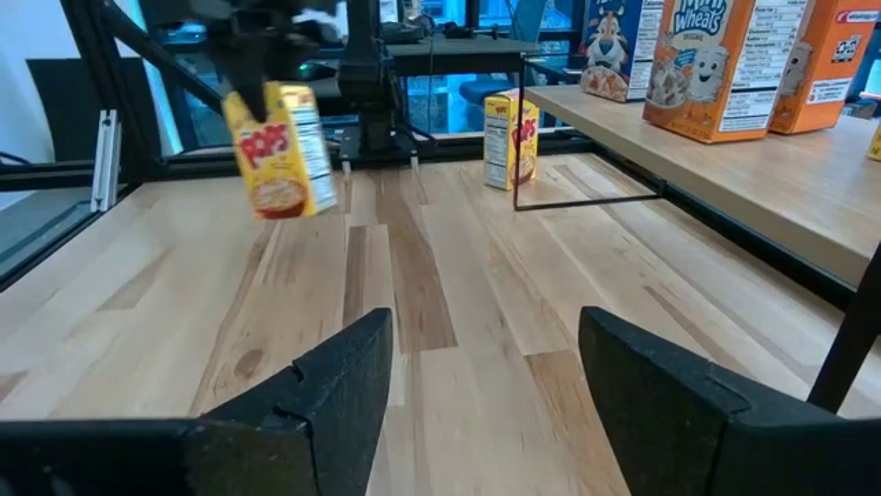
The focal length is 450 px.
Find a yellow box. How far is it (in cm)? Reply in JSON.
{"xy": [503, 135], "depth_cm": 58.8}
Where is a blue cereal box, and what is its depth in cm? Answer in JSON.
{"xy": [603, 46], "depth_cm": 40.9}
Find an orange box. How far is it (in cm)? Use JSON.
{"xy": [812, 84], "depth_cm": 27.4}
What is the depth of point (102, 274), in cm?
43.7
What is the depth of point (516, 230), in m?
0.514
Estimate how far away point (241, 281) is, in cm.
42.2
